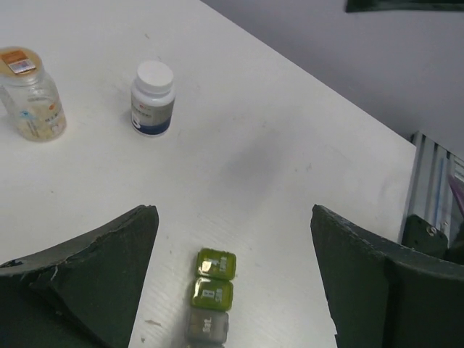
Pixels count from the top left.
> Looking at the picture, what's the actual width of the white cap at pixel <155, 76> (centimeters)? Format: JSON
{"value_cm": 3.8}
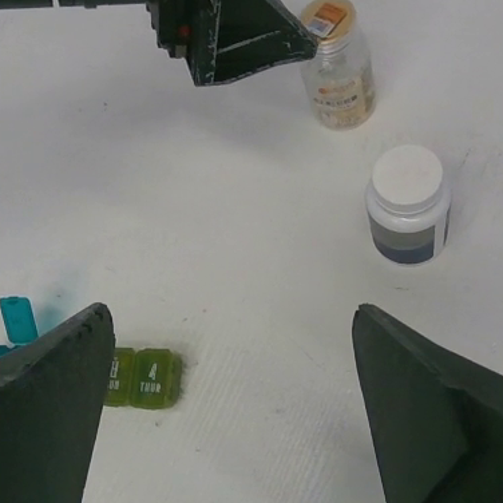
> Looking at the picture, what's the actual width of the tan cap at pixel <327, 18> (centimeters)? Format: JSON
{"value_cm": 3.1}
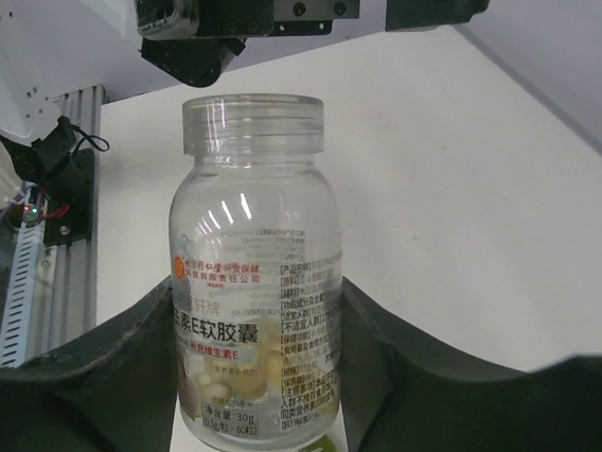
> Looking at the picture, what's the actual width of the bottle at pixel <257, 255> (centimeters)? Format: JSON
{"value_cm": 4.7}
